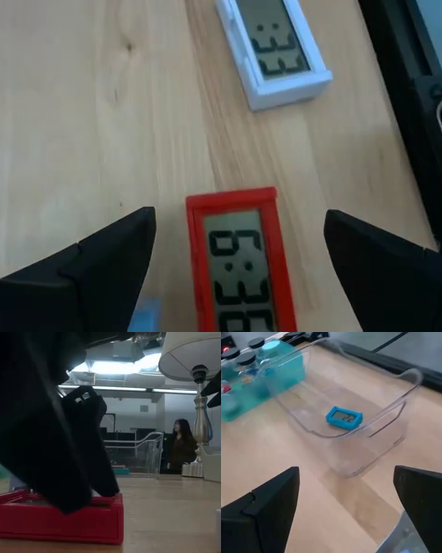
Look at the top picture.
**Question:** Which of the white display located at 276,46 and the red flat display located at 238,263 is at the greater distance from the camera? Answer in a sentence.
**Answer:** Of the white display located at 276,46 and the red flat display located at 238,263, the one with the larger depth is the white display.

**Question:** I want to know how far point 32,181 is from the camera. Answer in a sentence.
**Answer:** Point 32,181 has a depth from the camera of 0.120 m.

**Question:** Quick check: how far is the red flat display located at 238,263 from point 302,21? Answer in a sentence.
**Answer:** The distance of the red flat display located at 238,263 from point 302,21 is about 0.110 m.

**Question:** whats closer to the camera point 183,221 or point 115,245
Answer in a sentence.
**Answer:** Of point 183,221 and point 115,245, the camera is closer to point 115,245.

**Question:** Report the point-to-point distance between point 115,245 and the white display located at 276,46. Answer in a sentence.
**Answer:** The distance of point 115,245 from the white display located at 276,46 is about 0.109 m.

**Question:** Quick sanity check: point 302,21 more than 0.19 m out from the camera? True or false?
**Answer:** false

